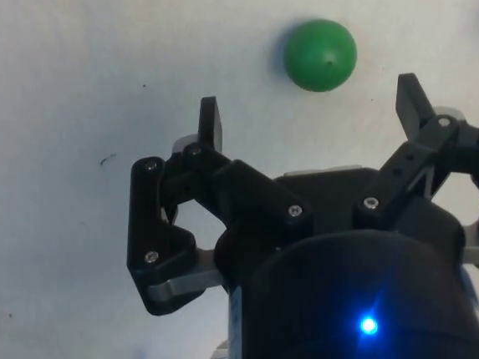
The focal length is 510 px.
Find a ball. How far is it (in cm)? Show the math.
Location: (320, 54)
Edges: (283, 55), (356, 55)
Size in the image = 356 − 283 = 73 px
True size ≈ 4.4 cm
Depth = focal length × true size / size in the image = 510 × 4.4 / 73 = 30.7 cm
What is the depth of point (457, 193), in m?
0.420
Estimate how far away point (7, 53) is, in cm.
32.4
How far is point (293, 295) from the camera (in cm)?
11.2
